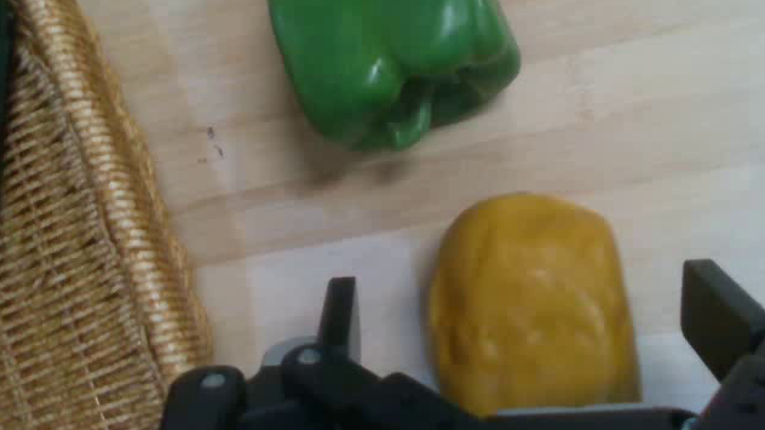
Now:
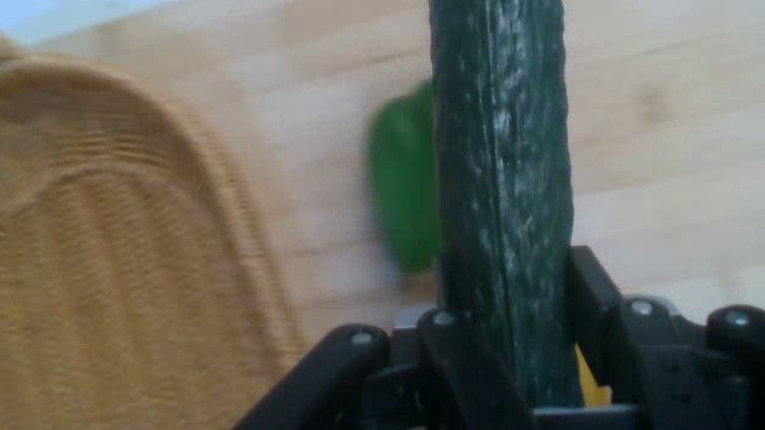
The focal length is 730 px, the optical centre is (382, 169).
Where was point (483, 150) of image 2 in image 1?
out of view
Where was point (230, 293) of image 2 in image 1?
[80, 185]
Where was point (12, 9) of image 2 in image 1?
out of view
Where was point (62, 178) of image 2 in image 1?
out of view
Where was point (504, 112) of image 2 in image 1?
out of view
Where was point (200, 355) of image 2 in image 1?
[35, 271]
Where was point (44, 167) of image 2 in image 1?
out of view
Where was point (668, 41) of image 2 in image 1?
out of view
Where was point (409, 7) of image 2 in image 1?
out of view
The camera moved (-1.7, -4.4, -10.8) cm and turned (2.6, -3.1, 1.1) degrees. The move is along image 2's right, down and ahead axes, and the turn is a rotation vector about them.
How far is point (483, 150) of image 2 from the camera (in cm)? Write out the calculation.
In image 1: out of view, so can't triangulate
Estimated depth ≈ 17.1 cm
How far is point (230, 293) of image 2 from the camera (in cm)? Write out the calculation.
In image 1: (80, 185)
Lens distortion: small
Corrected for the turn = (80, 185) rotated by (-2.6, 3.1, -1.1) degrees = (125, 223)
Parallax in x = 125 - 230 = -105 px
Pixels from centre = 125 - 382 = -257 px
Depth = (focal length × move right - pixels from centre × move ahead) / parallax = (730 × (-1.7) - (-257) × (-10.8)) / (-105) = (-1241 - 2775.6) / (-105) = -4016.6 / (-105) = 38.3 cm
